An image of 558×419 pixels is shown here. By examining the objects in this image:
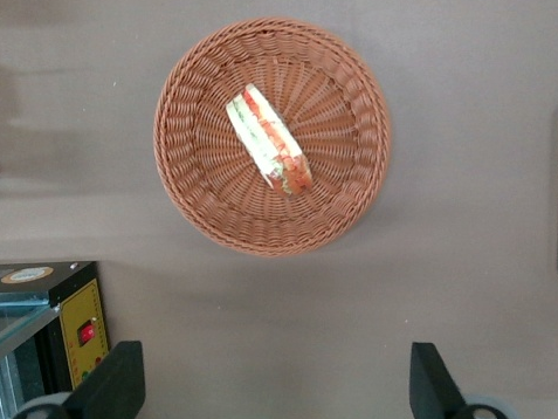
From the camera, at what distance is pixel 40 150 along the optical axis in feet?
2.16

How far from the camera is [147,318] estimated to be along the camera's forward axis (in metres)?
0.70

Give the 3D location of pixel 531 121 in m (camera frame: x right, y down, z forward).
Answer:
(0.333, -0.116, 0.570)

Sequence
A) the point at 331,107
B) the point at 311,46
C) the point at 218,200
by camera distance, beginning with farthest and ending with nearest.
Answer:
the point at 218,200
the point at 331,107
the point at 311,46

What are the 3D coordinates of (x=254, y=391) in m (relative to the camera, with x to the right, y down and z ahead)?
(-0.036, 0.279, 0.703)

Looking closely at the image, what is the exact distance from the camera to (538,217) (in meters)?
0.59

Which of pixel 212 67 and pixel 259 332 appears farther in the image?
pixel 259 332

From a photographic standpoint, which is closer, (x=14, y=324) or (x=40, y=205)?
(x=14, y=324)

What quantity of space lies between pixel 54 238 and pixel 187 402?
31.9cm

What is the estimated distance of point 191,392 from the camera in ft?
2.35

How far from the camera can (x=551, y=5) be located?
53.8cm

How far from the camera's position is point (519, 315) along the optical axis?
0.63 metres

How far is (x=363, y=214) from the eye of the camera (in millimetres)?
624

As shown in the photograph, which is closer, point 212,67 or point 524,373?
point 212,67

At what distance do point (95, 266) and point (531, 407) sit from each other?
0.68 meters

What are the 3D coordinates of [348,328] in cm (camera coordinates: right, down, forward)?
(10.2, 17.4, 66.2)

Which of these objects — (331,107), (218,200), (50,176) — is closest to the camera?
(331,107)

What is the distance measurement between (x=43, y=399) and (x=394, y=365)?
0.47m

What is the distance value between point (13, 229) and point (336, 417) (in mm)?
556

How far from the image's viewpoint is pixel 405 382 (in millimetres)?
670

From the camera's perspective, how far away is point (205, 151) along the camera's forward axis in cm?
61.7

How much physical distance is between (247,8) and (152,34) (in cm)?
13.0

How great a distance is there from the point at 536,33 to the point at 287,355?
22.01 inches
